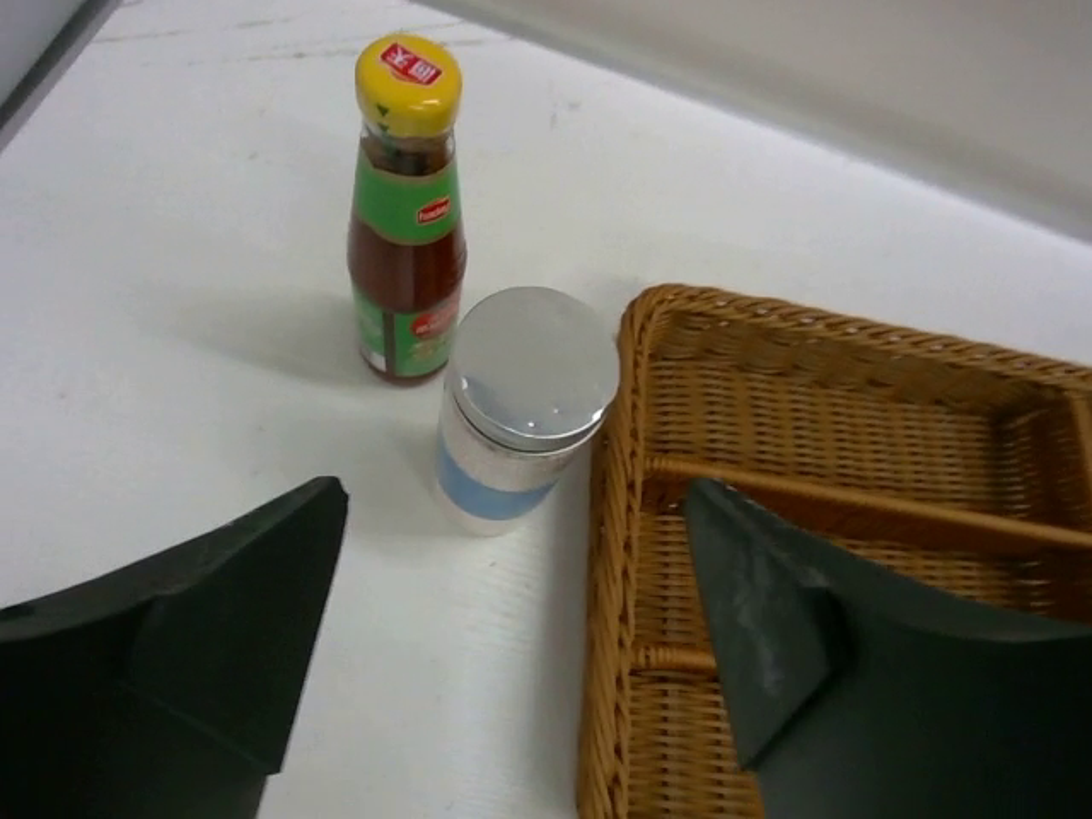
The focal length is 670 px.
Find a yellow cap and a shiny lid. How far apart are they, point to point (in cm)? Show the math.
Yellow cap: pixel (406, 75), depth ≈ 20.3 cm
Shiny lid: pixel (533, 371), depth ≈ 22.3 cm
Gap across the image ≈ 9.8 cm
Depth gap = 22.3 - 20.3 = 2.0 cm
Straight-line distance = √(gap across the image² + depth gap²) = √(9.8² + 2.0²) = 10.0 cm
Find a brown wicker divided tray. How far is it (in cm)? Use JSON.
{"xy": [934, 453], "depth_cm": 40.9}
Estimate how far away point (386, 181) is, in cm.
22.9
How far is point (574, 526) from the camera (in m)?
0.359
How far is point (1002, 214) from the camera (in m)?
0.514
